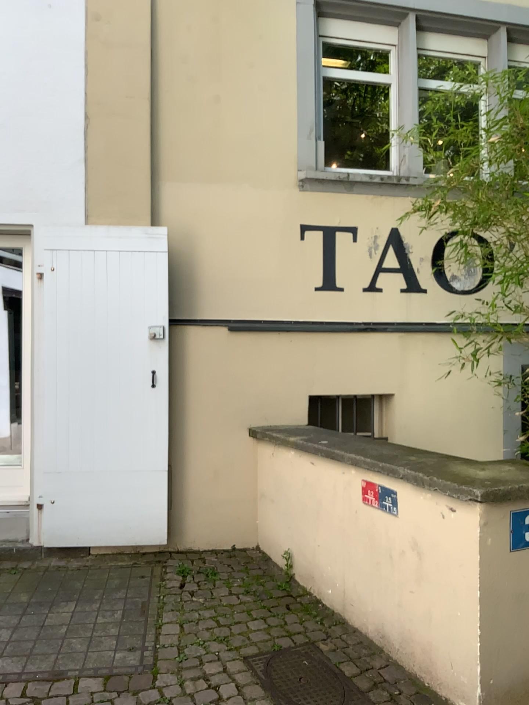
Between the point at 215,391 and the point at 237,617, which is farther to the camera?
the point at 215,391

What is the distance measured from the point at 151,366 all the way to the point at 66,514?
110 cm

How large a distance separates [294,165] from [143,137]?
3.60 feet

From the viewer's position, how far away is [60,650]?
274 centimetres

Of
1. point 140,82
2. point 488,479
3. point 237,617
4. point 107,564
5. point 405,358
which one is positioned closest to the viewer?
point 488,479

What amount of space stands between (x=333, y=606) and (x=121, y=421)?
1.71 m

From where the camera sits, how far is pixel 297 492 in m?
3.56

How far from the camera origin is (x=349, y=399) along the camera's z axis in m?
4.28

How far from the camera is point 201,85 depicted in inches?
164

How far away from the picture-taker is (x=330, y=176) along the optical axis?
4.35 m

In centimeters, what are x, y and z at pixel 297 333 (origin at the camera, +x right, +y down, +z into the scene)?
(23, -12, 420)

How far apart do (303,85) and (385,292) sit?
1.66 metres

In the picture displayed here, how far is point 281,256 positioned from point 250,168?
667 mm

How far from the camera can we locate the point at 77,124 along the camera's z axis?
386 cm

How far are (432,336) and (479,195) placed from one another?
160 cm

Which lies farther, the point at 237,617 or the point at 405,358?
the point at 405,358

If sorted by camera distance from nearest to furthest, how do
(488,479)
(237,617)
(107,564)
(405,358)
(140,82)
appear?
1. (488,479)
2. (237,617)
3. (107,564)
4. (140,82)
5. (405,358)

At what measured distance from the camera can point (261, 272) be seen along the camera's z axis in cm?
425

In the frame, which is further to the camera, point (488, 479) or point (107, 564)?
point (107, 564)

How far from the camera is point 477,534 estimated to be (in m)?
2.23

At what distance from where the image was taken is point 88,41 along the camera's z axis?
3.90 metres

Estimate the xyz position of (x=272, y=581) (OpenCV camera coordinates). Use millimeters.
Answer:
(43, 1381, 3518)

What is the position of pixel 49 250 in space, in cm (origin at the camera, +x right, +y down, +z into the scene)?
(-139, -64, 379)
